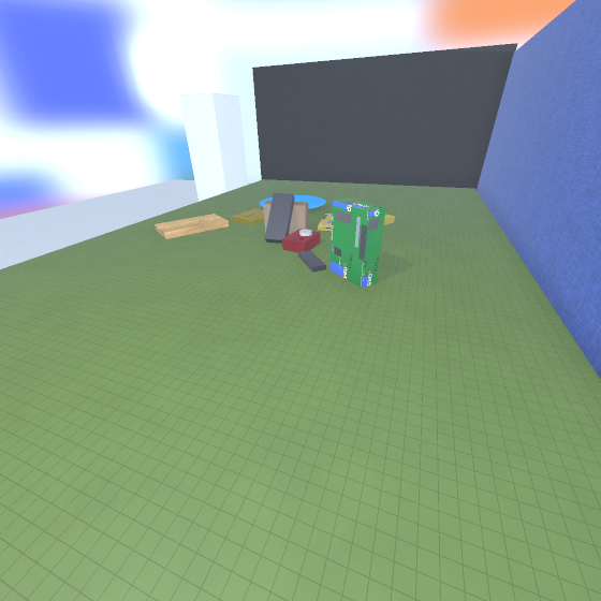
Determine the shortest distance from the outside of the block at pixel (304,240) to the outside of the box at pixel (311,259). About 13 mm.
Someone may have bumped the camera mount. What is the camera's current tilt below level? About 31°.
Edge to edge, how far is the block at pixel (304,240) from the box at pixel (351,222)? About 110 mm.
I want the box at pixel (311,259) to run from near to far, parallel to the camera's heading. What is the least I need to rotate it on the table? About 19°.
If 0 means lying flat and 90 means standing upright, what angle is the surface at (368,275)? About 90°.
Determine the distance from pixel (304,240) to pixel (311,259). About 78 mm.
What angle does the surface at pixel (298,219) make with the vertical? About 0°.
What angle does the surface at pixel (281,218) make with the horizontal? About 47°.
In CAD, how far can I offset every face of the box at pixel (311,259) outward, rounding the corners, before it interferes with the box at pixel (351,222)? About 9 mm.
